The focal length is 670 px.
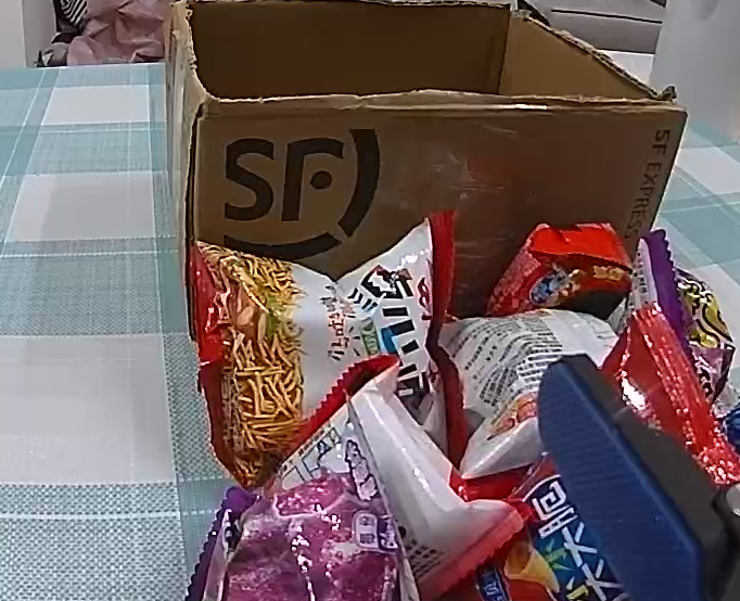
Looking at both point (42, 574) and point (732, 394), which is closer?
point (42, 574)

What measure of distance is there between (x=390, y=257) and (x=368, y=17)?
18.3 centimetres

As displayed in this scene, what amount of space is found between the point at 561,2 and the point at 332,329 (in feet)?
5.44

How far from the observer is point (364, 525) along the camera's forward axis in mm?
140

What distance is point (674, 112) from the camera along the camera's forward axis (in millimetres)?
258

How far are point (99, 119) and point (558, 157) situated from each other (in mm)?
348

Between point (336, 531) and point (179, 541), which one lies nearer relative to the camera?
point (336, 531)

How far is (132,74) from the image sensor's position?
1.748 ft

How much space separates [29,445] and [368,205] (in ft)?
0.50

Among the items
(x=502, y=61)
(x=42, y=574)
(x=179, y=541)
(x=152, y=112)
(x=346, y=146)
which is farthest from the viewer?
(x=152, y=112)

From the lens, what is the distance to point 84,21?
1.88 metres

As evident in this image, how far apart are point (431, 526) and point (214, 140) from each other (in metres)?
0.14

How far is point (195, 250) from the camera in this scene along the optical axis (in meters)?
0.23

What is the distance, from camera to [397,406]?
193 millimetres

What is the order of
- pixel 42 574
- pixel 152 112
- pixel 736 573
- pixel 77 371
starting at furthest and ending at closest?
pixel 152 112
pixel 77 371
pixel 42 574
pixel 736 573

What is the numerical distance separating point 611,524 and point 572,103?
0.619 feet

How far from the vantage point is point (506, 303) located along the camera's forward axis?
0.881 ft

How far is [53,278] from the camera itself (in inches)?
11.72

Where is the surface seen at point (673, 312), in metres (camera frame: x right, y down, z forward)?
(0.106, 0.009, 0.218)

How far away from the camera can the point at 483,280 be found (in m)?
0.28

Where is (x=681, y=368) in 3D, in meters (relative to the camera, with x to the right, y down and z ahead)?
(0.075, 0.019, 0.148)

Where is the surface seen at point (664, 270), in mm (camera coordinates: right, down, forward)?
(105, -6, 223)

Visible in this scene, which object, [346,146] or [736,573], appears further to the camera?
[346,146]
